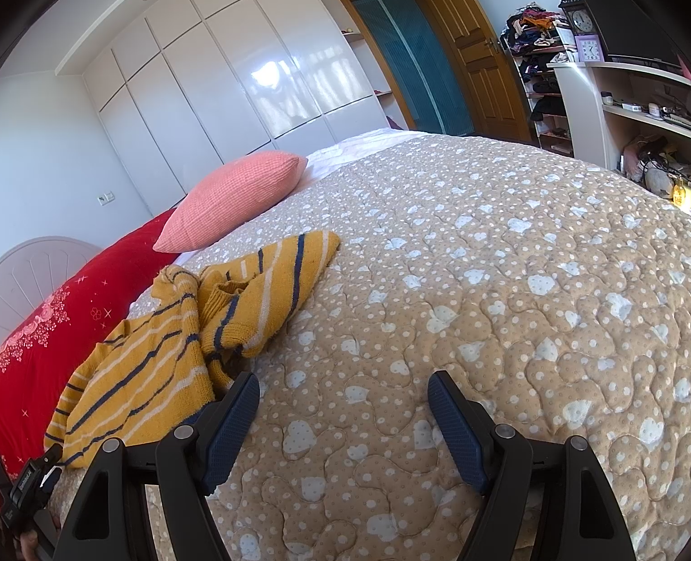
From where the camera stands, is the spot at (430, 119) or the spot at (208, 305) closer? the spot at (208, 305)
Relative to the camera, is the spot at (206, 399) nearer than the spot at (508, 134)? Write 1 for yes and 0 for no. 1
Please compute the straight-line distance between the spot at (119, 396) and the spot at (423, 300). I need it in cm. about 30.7 centimetres
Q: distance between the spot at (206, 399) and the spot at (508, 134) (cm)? about 319.0 centimetres
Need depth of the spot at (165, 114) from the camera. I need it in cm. about 168.2 centimetres
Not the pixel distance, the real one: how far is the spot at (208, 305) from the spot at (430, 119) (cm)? about 336.6 centimetres
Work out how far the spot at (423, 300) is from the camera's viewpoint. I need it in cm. about 18.2 centimetres
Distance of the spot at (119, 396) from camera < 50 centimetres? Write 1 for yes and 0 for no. 1
